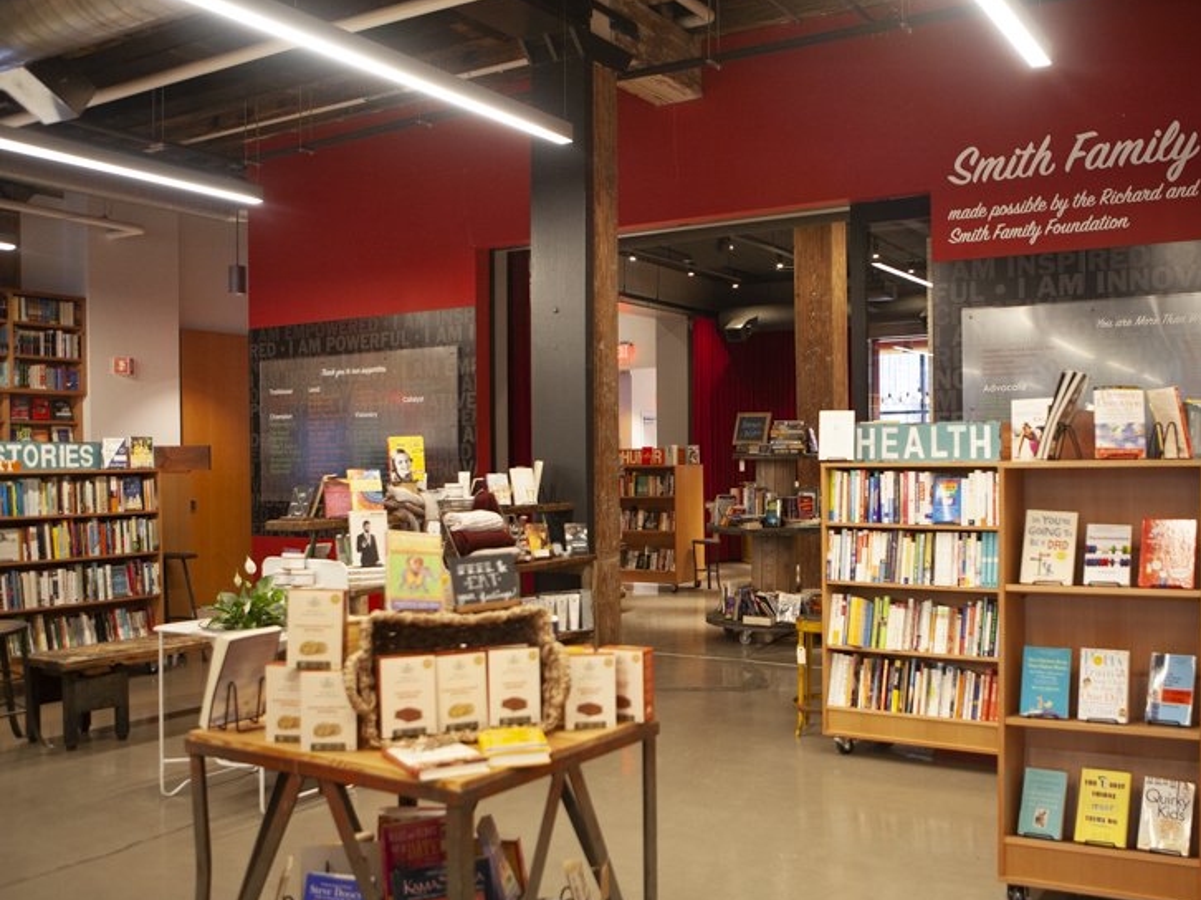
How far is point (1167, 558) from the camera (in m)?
3.277
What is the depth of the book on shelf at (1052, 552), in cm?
345.7
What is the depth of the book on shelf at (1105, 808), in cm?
338.3
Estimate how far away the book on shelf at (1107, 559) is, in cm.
338.5
